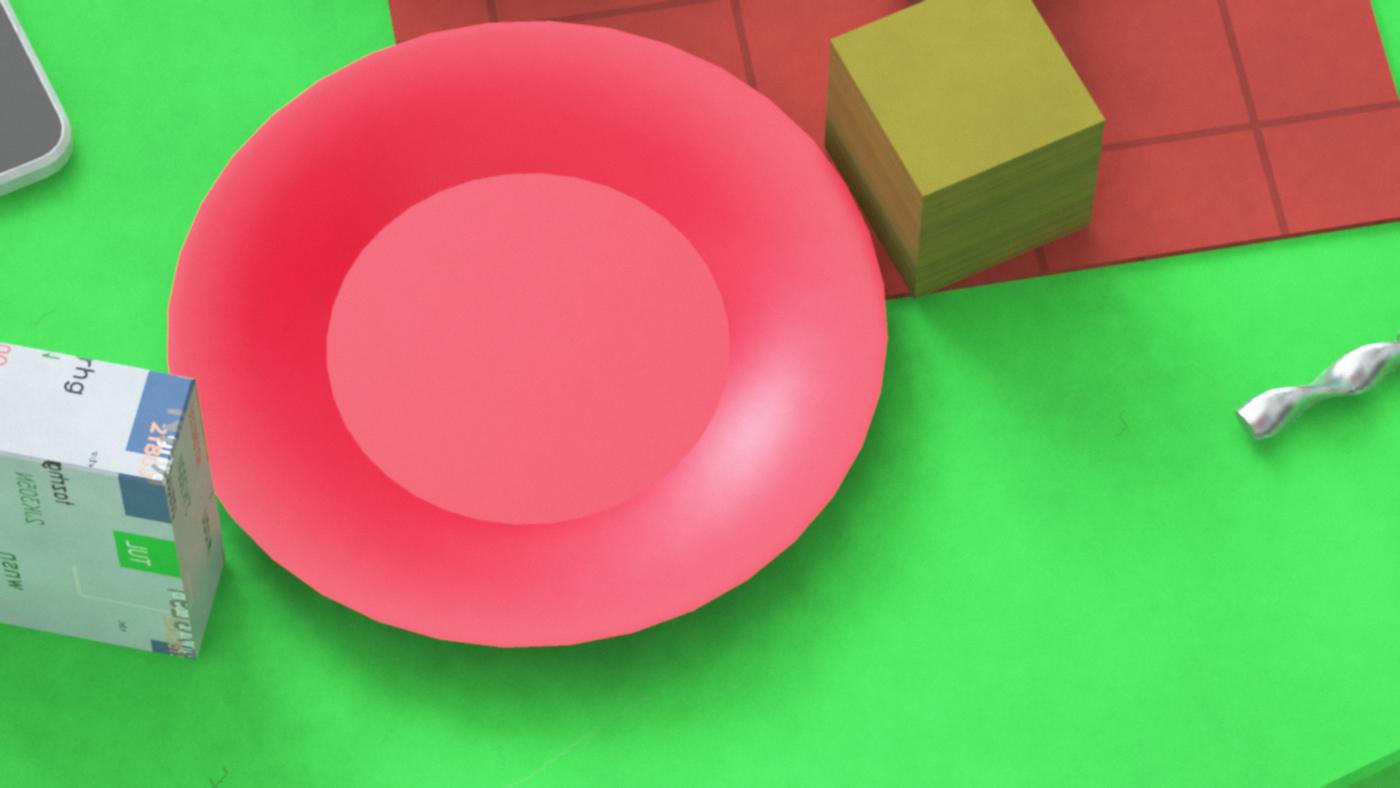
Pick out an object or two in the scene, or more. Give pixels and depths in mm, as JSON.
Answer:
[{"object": "block", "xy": [961, 135], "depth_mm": 1176}]

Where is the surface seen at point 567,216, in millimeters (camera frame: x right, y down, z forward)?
(-32, -43, 1215)

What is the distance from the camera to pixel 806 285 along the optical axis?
3.930ft

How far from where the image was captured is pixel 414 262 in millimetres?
1209

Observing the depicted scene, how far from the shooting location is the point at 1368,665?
1.166 meters

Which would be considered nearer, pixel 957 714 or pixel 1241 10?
pixel 957 714

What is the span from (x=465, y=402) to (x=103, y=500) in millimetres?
118

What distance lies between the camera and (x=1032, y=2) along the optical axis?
119.4 cm

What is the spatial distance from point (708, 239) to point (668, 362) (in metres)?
0.034

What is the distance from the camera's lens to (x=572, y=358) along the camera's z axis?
1196mm

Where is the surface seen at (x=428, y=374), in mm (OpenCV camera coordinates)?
(-64, -5, 1194)

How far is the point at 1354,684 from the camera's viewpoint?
3.817ft

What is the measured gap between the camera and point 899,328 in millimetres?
1208

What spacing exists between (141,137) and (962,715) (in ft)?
0.818

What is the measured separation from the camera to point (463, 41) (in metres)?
1.227

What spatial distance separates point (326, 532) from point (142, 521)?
68 millimetres

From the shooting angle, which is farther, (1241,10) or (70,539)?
(1241,10)
